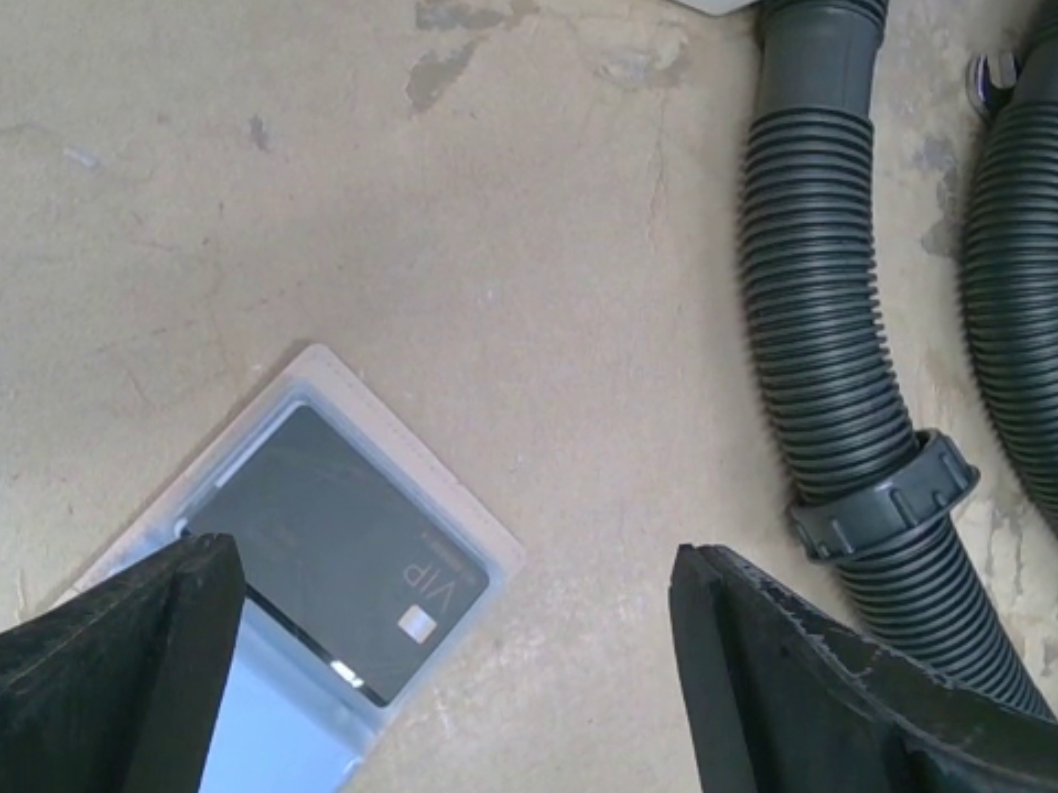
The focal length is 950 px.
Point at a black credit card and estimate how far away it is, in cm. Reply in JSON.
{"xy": [362, 576], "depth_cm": 29.9}
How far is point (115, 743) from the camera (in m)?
0.101
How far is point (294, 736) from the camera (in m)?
0.293
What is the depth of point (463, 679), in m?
0.323
